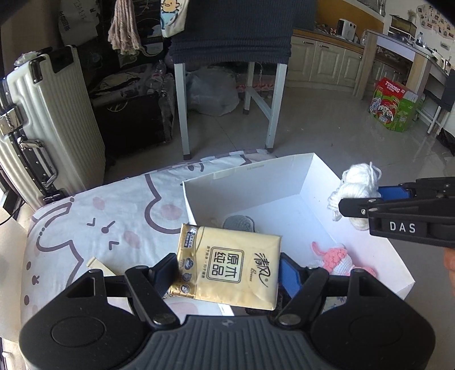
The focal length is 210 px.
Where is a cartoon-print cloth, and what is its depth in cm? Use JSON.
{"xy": [127, 222], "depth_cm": 40.9}
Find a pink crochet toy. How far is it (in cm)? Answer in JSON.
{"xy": [337, 261], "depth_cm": 31.5}
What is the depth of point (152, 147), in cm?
85.5
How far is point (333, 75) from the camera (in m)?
1.442
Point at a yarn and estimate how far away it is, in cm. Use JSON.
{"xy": [359, 180], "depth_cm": 17.6}
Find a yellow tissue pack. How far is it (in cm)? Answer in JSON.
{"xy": [231, 267], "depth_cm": 12.9}
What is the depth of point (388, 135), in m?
1.122
